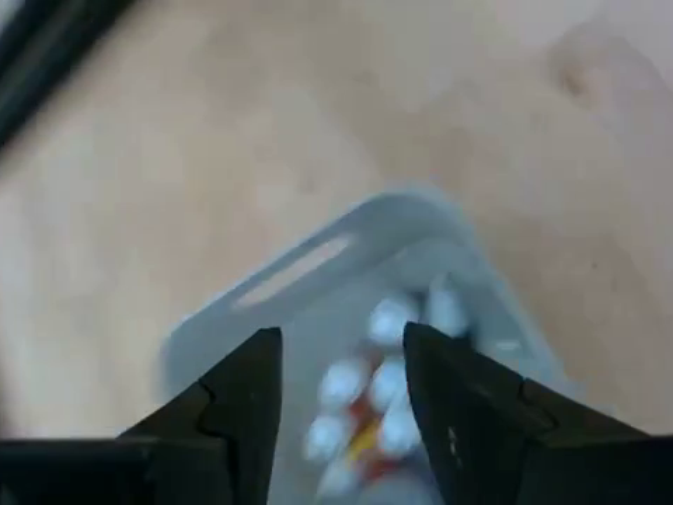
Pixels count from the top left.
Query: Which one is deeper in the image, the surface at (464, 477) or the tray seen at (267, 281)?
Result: The tray seen at (267, 281), I'd say.
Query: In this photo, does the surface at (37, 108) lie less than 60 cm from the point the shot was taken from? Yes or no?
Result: Yes
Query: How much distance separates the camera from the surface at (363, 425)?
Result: That's 21.6 cm.
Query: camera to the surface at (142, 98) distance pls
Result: It's 28.6 cm away.
